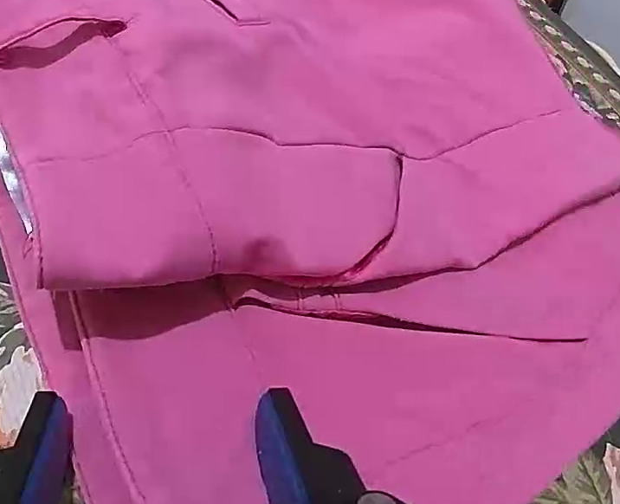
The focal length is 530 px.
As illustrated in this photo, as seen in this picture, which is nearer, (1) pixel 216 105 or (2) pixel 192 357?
(2) pixel 192 357

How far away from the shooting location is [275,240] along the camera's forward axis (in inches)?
5.36

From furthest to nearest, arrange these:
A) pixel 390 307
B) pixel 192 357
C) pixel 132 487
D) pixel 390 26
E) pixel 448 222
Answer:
1. pixel 390 26
2. pixel 448 222
3. pixel 390 307
4. pixel 192 357
5. pixel 132 487

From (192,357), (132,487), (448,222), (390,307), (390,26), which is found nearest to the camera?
(132,487)

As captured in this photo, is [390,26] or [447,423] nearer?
[447,423]

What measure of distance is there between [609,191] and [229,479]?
0.690 feet

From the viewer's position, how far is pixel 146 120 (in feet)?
0.446

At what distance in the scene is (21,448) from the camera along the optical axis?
0.265 feet

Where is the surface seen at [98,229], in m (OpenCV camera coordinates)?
(-0.049, -0.005, 0.116)

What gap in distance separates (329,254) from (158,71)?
0.236 feet

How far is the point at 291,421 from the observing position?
0.341ft

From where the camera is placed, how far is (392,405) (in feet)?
0.426

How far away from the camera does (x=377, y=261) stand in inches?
5.91

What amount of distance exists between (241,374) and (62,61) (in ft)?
0.341

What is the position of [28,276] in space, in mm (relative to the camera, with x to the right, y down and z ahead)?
(-78, 7, 133)

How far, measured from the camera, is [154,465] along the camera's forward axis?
0.335ft

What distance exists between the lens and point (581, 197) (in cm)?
20.9

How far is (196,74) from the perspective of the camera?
0.498 feet

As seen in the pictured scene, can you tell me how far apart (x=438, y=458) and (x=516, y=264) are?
82 millimetres

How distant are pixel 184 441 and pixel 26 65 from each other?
0.116m

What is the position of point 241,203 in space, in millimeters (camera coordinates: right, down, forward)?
(-17, -12, 135)

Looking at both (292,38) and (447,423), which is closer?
(447,423)

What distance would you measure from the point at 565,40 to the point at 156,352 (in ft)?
1.353
